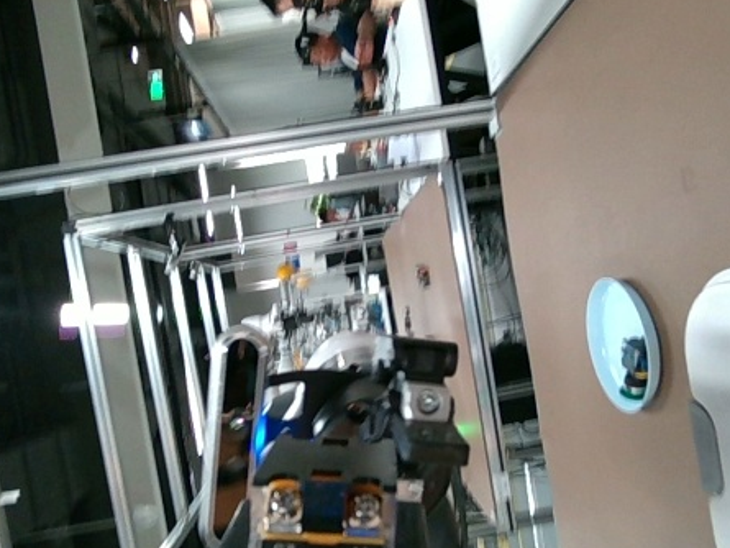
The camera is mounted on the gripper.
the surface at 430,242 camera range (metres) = 2.439
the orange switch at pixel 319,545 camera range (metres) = 0.115
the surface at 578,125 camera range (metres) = 0.924
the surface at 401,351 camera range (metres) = 0.365
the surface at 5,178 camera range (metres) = 1.257
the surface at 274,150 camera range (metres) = 1.316
